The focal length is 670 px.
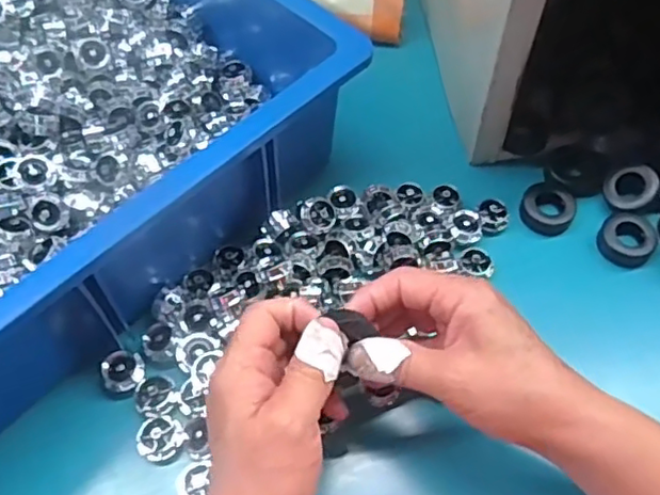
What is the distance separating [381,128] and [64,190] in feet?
0.777

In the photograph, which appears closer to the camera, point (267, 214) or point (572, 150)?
point (267, 214)

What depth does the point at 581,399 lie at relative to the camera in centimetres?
31.6

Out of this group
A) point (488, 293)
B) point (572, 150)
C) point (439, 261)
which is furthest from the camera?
point (572, 150)

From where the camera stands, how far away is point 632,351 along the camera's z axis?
446mm

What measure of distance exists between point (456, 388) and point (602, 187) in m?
0.239

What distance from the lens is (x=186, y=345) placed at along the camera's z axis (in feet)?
1.362

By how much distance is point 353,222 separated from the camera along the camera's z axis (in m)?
0.464

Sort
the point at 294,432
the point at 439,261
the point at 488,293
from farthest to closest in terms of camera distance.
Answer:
the point at 439,261, the point at 488,293, the point at 294,432

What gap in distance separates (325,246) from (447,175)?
12.2cm

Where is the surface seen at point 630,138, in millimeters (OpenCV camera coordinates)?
(224, -82, 492)

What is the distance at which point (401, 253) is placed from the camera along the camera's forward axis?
1.464 feet

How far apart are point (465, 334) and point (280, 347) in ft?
0.321

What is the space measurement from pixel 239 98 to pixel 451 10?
0.622 feet

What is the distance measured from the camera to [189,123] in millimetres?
483

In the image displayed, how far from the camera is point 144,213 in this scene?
1.201 feet

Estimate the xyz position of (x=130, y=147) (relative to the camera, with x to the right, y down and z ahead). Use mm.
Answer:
(-141, -71, 479)

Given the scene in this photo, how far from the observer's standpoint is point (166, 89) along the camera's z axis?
507 millimetres

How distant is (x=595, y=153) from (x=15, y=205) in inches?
15.85

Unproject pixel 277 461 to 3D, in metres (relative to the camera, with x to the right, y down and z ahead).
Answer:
(-0.023, 0.096, 0.300)

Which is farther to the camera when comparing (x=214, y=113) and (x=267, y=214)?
(x=214, y=113)

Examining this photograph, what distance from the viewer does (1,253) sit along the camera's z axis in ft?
1.424

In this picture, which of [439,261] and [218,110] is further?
[218,110]
